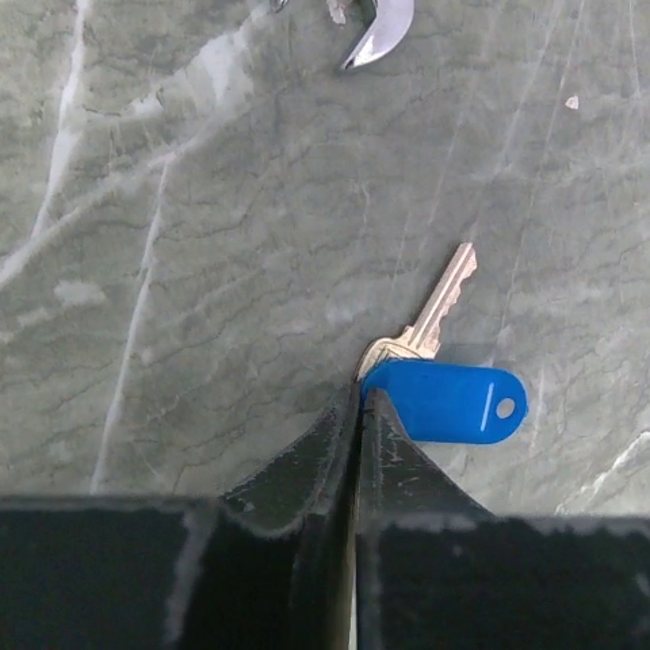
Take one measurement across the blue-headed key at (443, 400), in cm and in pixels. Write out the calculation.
Real size ≈ 2.0 cm
Opposite edges: (440, 441), (447, 364)
Size in the image = √((447 - 440)² + (441 - 364)²) = 77 px
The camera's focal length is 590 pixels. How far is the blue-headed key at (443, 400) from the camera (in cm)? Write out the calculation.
Depth = focal length × real size / size in the image = 590 × 2.0 / 77 = 15.3 cm
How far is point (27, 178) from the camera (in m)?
0.111
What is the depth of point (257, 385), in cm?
14.1
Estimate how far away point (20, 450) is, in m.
0.119
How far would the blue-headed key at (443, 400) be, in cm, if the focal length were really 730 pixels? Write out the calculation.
Depth = focal length × real size / size in the image = 730 × 2.0 / 77 = 19.0 cm
